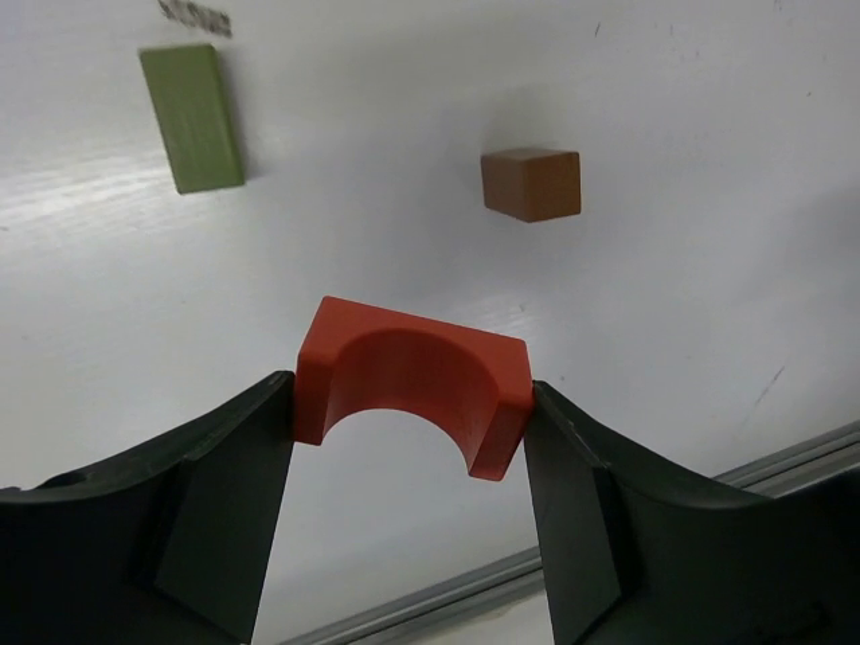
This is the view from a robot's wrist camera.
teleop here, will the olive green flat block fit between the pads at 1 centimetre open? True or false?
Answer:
False.
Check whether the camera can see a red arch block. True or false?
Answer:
True.
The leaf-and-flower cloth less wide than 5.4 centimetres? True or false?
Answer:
I can't see the leaf-and-flower cloth here.
